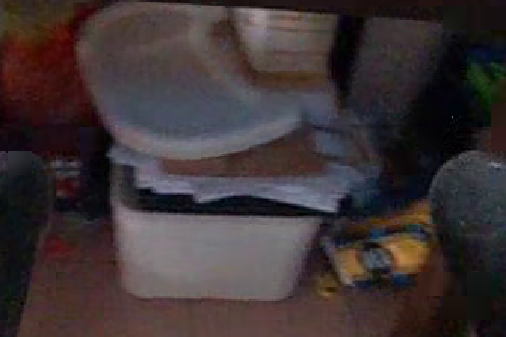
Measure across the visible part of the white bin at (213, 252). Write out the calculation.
Physical size: about 31.2 cm
Edge pixels: (114, 229), (300, 273)
Size in the image = sqrt((300 - 114)^2 + (273 - 229)^2) = 191 px
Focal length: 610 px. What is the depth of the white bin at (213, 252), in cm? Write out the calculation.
Distance = focal length * physical size / size in the image = 610 * 31.2 / 191 = 99.6 cm
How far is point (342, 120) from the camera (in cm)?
104.0
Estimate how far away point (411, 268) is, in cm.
95.8
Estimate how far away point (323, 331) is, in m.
1.016
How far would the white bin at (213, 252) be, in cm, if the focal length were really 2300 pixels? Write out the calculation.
Distance = focal length * physical size / size in the image = 2300 * 31.2 / 191 = 375.7 cm
